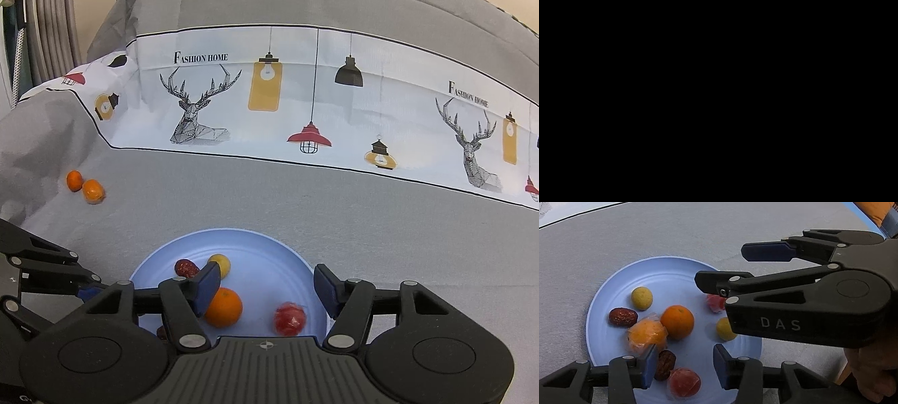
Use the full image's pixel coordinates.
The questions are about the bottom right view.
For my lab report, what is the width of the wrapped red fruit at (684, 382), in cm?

Approximately 3.2 centimeters.

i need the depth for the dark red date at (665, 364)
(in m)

Approximately 0.207 meters.

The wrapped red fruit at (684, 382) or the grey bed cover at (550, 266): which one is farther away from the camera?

The grey bed cover.

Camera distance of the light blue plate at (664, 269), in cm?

Approximately 28.3 centimeters.

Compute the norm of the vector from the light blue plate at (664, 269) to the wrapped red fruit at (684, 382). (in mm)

Approximately 153 millimeters.

